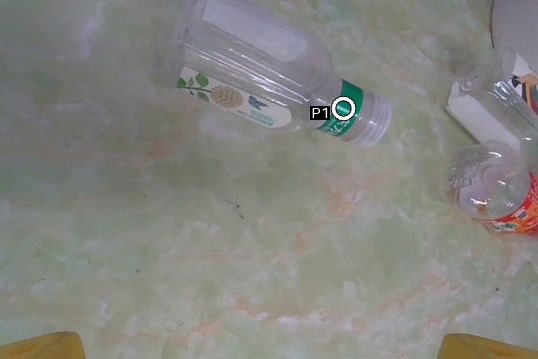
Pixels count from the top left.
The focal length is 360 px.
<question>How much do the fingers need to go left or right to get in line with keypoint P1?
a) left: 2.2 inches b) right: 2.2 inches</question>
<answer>b)</answer>
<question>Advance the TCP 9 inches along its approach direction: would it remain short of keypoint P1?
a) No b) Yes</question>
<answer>a)</answer>
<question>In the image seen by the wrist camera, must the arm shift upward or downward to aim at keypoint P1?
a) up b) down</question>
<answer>a)</answer>
